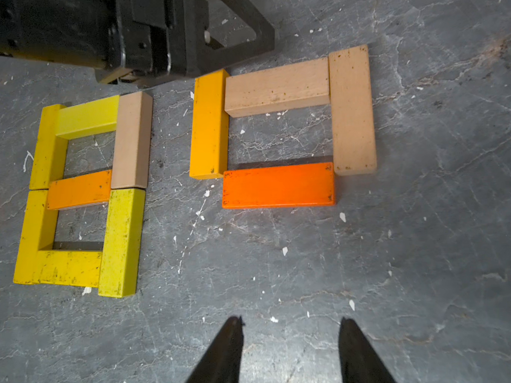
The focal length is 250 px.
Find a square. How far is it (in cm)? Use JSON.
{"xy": [351, 115], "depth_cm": 18.4}
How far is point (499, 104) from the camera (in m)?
0.170
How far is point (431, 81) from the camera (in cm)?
18.5
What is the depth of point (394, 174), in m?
0.182
